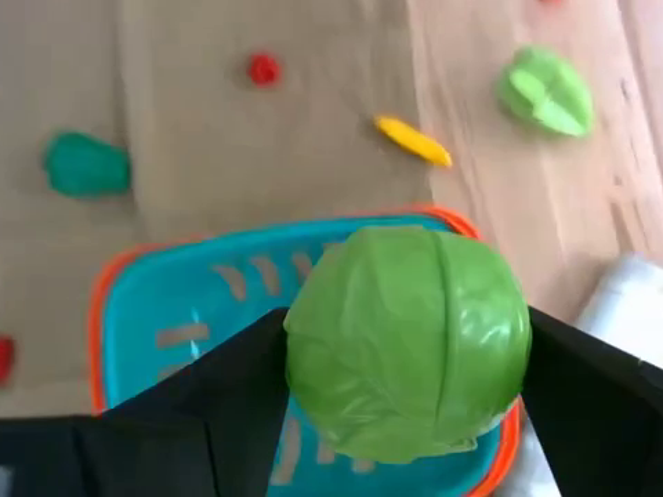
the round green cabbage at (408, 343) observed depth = 77mm.
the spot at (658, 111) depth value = 336mm.
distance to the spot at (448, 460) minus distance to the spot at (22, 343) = -117mm.
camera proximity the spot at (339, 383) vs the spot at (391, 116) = The spot at (339, 383).
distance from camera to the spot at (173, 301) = 313mm.
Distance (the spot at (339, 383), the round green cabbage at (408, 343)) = 15mm.
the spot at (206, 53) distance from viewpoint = 375mm.
